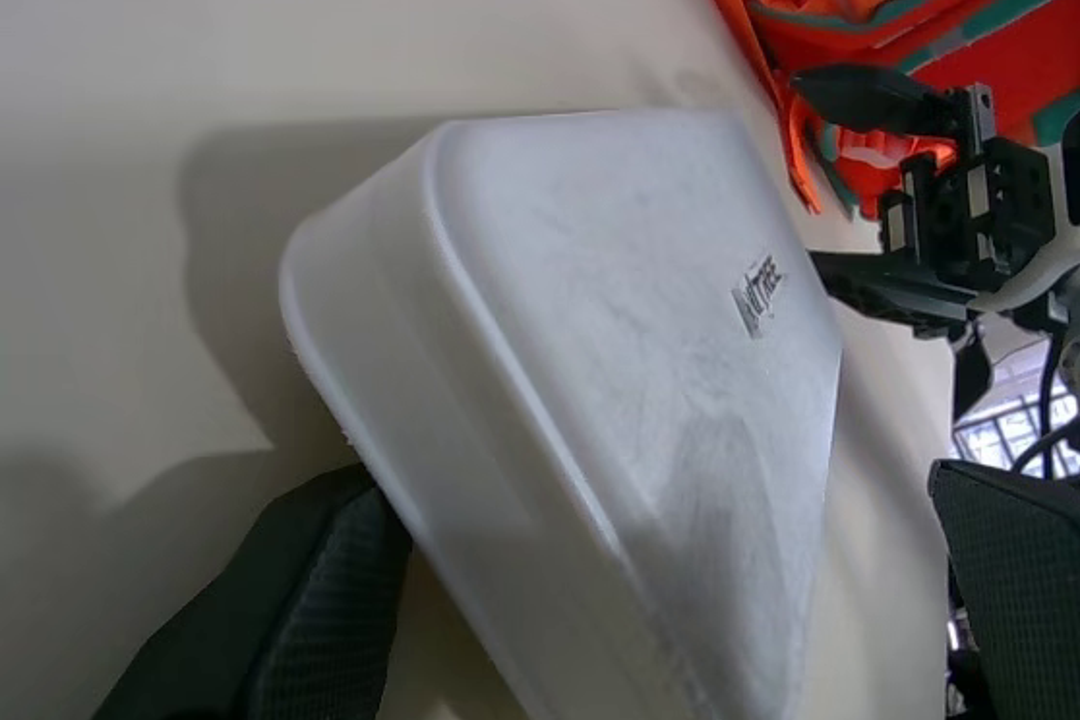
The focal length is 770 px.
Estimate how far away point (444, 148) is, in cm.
7.5
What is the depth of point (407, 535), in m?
0.089
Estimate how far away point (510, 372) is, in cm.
7.2
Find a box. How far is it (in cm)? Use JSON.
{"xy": [579, 386], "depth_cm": 7.6}
